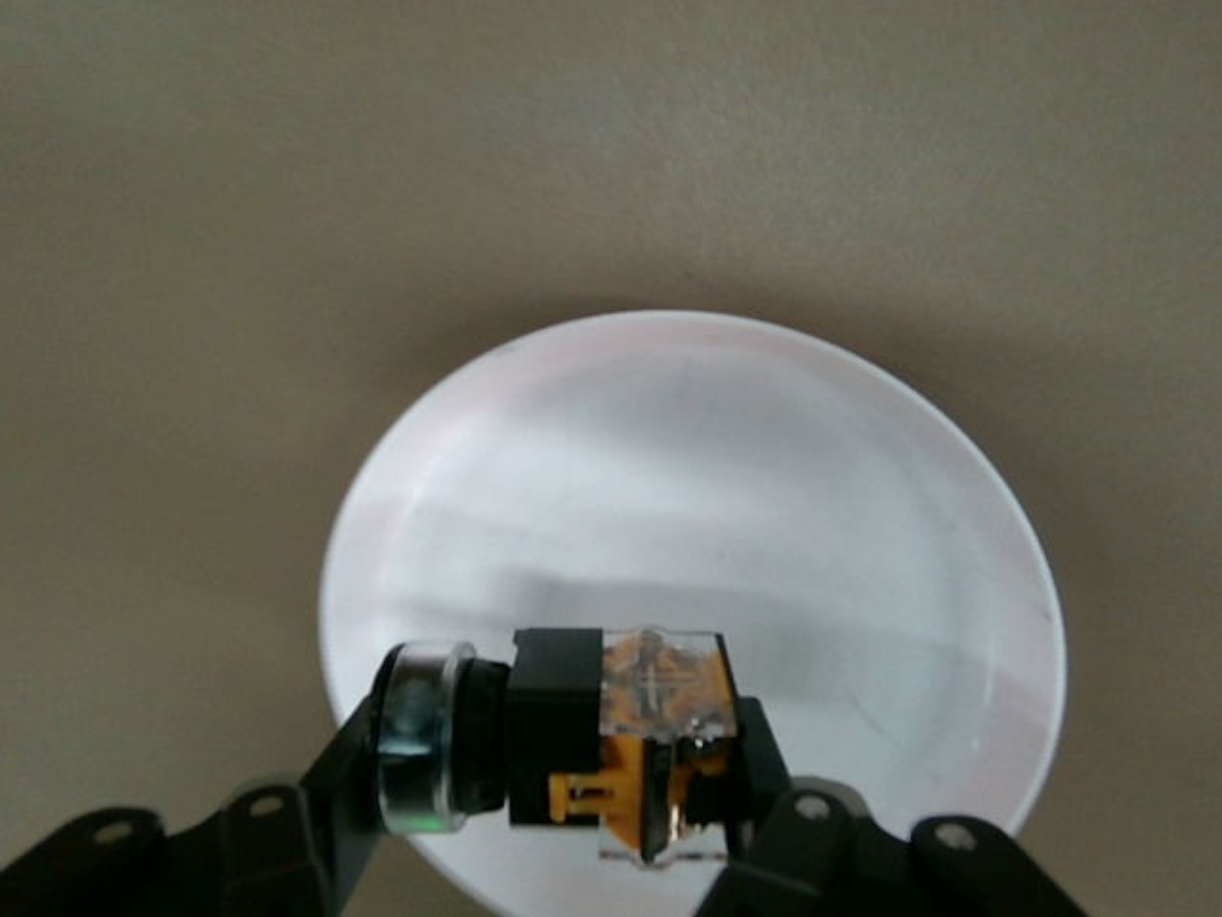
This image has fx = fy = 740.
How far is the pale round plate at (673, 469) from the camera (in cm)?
17.3
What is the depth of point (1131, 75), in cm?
15.1
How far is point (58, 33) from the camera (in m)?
0.189
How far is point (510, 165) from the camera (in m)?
0.178
